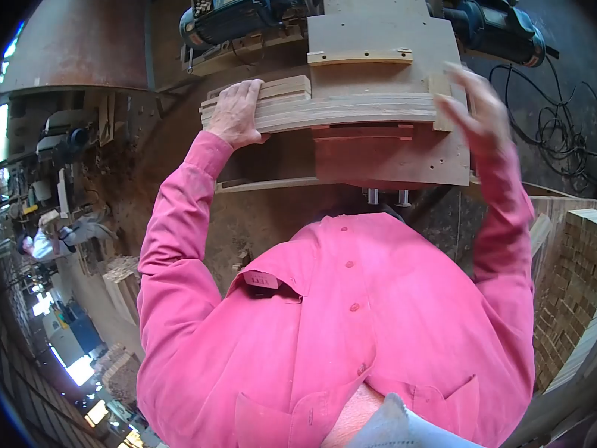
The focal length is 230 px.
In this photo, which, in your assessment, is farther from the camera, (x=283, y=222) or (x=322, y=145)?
(x=283, y=222)

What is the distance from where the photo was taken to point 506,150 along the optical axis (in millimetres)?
218

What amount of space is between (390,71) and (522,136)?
60.44 inches

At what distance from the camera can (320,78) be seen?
415mm

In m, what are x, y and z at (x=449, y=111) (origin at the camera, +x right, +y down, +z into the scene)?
(0.200, -0.154, 0.234)

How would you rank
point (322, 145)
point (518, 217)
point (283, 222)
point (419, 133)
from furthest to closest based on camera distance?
point (283, 222) > point (322, 145) > point (419, 133) > point (518, 217)

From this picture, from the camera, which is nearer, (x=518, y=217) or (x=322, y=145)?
(x=518, y=217)

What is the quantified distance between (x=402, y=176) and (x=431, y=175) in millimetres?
63

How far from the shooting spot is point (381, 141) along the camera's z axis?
0.417m

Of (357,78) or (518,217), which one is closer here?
(518,217)

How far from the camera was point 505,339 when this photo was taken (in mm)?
163

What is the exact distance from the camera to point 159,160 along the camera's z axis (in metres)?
1.924

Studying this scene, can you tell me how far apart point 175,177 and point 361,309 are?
352 mm

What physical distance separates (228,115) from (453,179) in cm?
47.1

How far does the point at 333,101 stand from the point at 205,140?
24.1 centimetres

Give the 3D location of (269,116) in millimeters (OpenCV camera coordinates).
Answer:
(-61, -217, 426)

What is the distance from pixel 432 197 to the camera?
4.203ft

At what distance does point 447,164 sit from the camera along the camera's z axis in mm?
392

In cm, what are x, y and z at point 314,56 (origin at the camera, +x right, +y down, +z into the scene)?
(2.6, -34.9, 38.4)

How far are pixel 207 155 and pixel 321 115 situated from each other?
22.1 centimetres

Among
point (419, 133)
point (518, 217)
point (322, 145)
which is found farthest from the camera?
point (322, 145)

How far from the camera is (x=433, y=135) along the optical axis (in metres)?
0.375

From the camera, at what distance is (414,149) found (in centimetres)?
40.2
